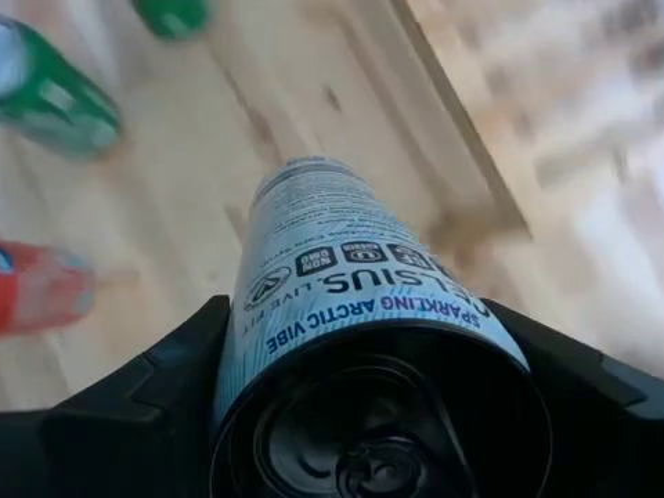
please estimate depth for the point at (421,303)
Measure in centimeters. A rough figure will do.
7 cm.
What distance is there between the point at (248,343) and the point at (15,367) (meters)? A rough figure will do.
0.39 m.
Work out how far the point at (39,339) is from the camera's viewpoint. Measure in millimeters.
368 mm.
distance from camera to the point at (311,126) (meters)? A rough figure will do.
0.39 m.
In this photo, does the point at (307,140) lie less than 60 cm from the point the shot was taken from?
Yes.
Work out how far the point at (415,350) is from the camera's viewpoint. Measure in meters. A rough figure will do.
0.07 m.
